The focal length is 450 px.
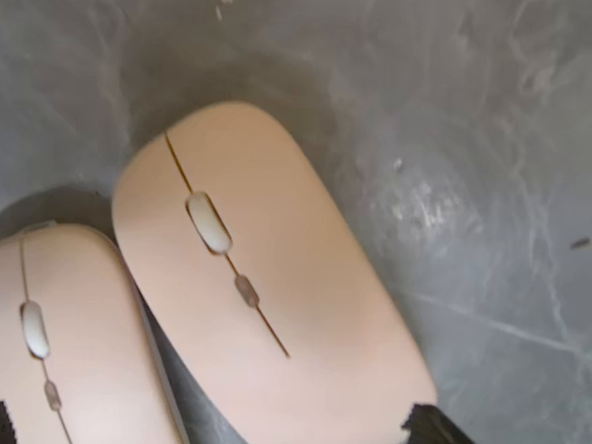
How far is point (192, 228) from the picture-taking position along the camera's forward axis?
11.7 centimetres

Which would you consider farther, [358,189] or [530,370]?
[530,370]

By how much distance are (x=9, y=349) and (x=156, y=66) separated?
8.9cm

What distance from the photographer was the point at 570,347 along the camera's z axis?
0.533ft

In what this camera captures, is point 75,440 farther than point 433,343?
No

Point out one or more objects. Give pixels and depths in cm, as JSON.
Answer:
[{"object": "outermost pink mouse", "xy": [265, 287], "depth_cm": 12.1}]

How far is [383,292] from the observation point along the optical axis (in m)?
0.13

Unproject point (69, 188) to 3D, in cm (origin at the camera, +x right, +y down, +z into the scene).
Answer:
(-7.0, -0.9, 13.0)

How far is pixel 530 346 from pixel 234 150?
0.354ft

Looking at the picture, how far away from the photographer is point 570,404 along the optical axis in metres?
0.17

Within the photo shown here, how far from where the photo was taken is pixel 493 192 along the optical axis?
0.14 metres

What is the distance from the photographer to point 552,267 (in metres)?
0.15

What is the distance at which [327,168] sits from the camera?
136mm

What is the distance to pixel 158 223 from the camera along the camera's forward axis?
0.12 meters

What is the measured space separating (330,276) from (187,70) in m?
0.06

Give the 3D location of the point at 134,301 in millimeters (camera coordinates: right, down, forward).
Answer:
(-47, 22, 129)

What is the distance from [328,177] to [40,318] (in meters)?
0.09

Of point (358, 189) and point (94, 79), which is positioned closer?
point (94, 79)
